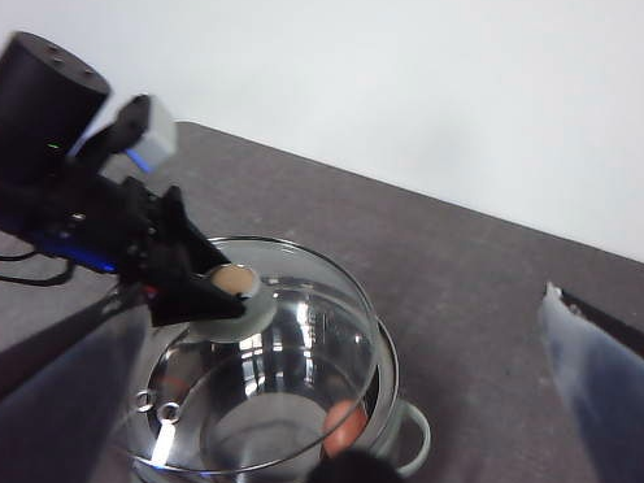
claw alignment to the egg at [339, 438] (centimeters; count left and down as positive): 0.4, 32.0
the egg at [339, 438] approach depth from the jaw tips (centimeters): 28.5
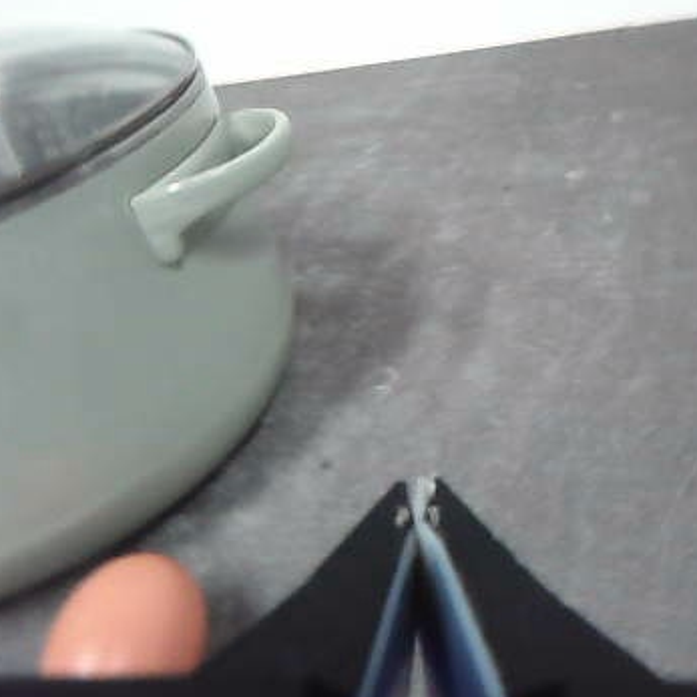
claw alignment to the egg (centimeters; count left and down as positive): 7.9, 9.5
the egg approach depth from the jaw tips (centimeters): 9.1
